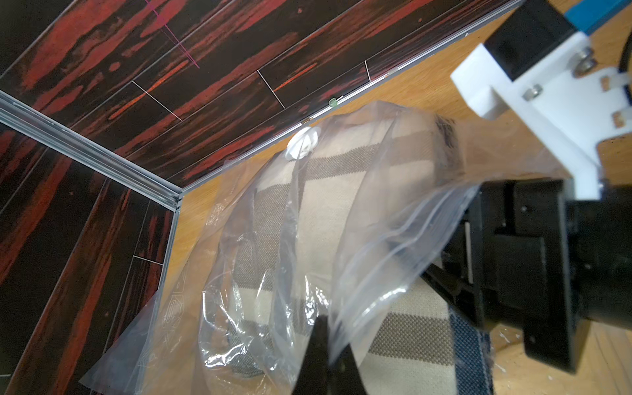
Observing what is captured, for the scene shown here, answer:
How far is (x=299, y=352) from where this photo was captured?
0.611ft

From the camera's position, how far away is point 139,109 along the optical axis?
48.6 cm

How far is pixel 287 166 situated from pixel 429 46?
0.440 meters

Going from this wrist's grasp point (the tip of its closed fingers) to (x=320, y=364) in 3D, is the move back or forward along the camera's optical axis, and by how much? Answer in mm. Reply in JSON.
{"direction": "back", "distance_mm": 27}

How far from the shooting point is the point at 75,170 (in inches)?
20.74

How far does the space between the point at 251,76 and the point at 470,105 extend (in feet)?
1.573

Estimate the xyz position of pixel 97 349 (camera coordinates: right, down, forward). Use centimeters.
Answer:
(-46.0, 28.8, 45.1)

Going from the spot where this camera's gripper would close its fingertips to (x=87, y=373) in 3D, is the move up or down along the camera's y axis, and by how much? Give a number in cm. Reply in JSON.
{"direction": "down", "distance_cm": 25.8}

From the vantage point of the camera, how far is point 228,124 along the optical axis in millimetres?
559

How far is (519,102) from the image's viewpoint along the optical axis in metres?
0.094

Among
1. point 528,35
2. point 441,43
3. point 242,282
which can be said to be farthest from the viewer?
point 441,43

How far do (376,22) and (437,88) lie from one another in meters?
0.180

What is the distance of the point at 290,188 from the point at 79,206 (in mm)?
596

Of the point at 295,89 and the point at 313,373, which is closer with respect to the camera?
the point at 313,373

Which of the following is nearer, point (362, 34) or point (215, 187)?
point (362, 34)

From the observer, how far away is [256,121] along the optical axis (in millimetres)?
569

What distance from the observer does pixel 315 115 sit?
562mm

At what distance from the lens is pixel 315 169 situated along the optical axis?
25.1 centimetres

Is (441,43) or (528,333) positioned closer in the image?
(528,333)

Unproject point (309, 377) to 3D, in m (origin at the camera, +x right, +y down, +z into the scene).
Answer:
(-0.004, 0.048, 0.064)

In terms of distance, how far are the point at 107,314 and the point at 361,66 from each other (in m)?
0.772

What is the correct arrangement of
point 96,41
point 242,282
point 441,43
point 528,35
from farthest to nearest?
1. point 441,43
2. point 96,41
3. point 242,282
4. point 528,35

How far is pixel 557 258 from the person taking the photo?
0.091 meters

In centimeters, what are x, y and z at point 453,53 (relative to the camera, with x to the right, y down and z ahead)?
(26.4, -27.3, 44.4)

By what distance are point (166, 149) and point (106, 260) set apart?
0.283 metres

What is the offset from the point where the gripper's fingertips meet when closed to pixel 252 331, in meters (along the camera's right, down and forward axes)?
(-0.072, 0.079, 0.134)

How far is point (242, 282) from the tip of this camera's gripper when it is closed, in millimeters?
189
